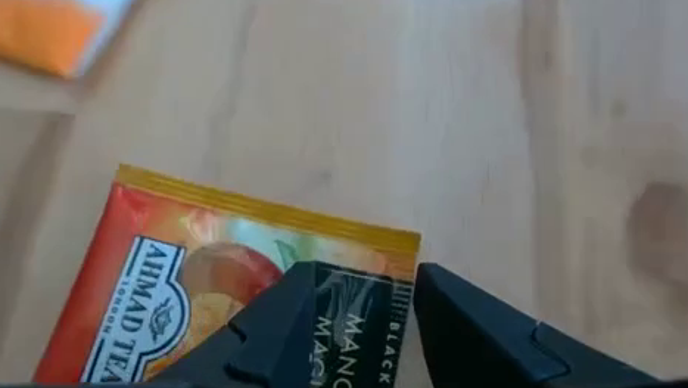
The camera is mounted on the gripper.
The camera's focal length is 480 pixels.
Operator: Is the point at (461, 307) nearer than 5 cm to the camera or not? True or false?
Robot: False
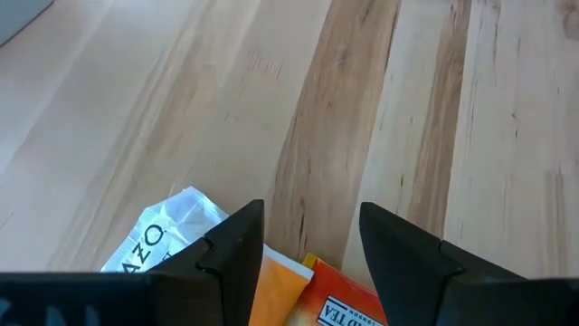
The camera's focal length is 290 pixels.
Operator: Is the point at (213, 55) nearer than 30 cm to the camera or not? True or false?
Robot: True
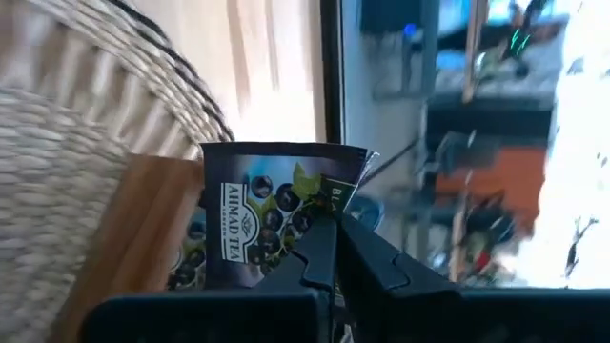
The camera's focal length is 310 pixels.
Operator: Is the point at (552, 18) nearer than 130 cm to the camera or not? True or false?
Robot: False
